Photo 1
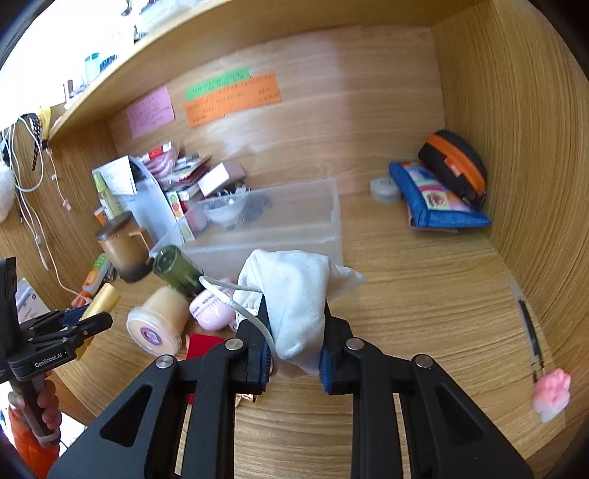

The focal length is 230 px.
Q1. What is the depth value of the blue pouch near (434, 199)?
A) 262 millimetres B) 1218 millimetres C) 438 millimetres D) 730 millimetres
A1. A)

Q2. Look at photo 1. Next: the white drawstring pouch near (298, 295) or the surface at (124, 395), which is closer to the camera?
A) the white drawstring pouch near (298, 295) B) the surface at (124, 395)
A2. B)

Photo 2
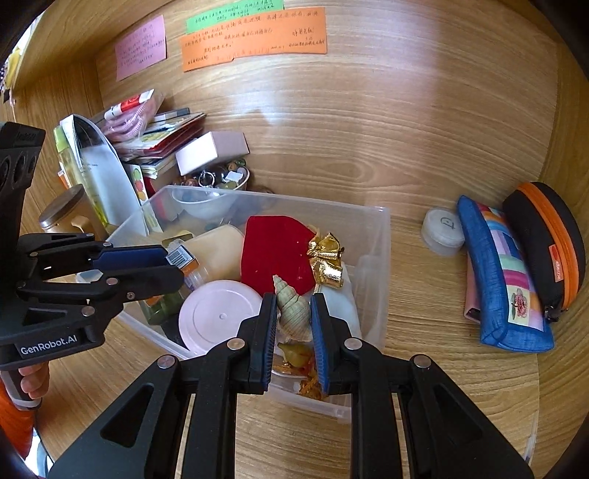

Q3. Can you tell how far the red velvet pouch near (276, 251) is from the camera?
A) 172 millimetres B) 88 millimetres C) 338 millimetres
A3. A)

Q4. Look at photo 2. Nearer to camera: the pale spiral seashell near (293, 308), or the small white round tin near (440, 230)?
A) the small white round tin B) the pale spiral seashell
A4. B)

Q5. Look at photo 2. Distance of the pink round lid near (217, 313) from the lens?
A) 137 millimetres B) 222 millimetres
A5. A)

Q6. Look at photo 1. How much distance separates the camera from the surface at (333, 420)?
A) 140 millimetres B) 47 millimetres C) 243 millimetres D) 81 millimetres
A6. A)

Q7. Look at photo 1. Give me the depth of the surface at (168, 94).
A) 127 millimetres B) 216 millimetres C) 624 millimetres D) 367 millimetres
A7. D)

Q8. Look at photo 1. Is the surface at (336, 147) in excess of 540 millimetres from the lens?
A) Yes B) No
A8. B)

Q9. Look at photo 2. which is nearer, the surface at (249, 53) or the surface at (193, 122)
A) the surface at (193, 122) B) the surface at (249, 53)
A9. B)

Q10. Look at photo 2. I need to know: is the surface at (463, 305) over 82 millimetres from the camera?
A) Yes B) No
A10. A)

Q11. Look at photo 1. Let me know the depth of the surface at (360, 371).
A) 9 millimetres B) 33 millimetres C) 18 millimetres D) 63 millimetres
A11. D)

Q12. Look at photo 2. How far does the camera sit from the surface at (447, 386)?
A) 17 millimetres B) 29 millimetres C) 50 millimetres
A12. C)

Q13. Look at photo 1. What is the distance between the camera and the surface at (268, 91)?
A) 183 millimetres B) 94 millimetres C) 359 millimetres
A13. C)

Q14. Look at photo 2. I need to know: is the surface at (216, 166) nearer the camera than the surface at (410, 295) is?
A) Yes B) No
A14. B)

